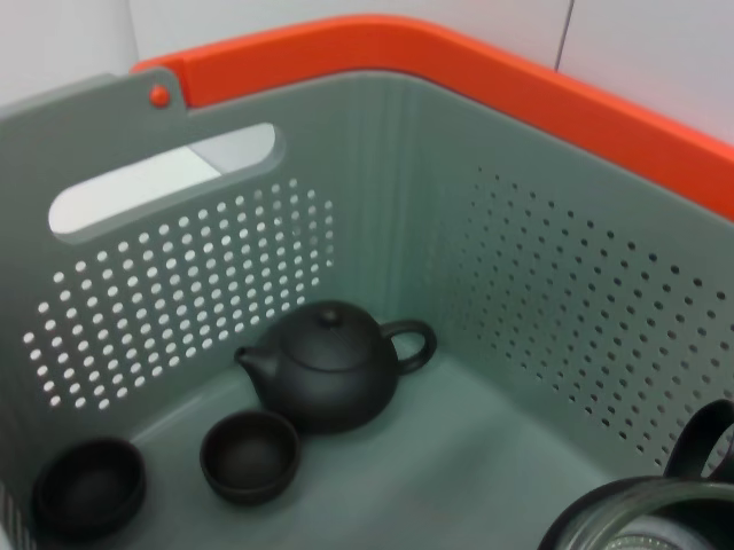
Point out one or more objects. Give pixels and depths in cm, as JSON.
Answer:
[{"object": "black teapot", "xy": [333, 364], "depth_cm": 35.6}]

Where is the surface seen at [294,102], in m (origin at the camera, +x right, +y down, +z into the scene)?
(-0.038, -0.083, 0.331)

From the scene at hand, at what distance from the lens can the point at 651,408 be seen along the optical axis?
329mm

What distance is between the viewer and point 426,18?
35.0cm

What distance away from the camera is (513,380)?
393 millimetres

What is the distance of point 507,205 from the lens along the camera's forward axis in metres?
0.336

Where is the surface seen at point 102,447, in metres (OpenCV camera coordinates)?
(-0.136, 0.085, 0.352)

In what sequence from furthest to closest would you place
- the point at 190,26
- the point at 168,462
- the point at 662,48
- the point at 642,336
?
the point at 190,26
the point at 168,462
the point at 642,336
the point at 662,48

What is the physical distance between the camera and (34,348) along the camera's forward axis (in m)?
0.307

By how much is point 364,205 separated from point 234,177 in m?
0.080

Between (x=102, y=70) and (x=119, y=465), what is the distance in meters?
0.394

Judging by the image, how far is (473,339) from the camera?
402 millimetres

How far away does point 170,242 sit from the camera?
33.4 centimetres

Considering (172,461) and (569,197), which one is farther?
(172,461)

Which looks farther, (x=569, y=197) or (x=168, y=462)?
(x=168, y=462)

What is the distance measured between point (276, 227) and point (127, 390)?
0.113 meters

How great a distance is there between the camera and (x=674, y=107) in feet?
0.903

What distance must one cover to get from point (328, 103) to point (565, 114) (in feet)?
0.379
